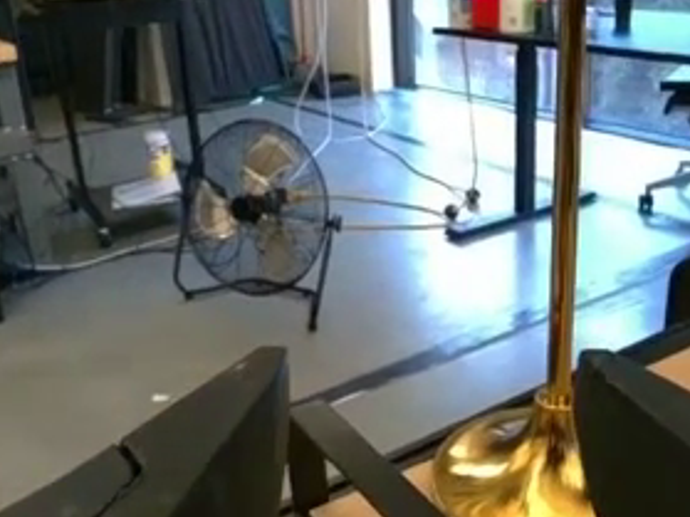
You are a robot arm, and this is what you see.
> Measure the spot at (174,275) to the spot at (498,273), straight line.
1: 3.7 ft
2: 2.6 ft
1
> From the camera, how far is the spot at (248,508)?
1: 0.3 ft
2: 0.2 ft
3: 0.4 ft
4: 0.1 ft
1
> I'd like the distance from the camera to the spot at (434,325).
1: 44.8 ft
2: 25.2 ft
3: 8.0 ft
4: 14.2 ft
3
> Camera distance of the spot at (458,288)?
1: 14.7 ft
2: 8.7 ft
2
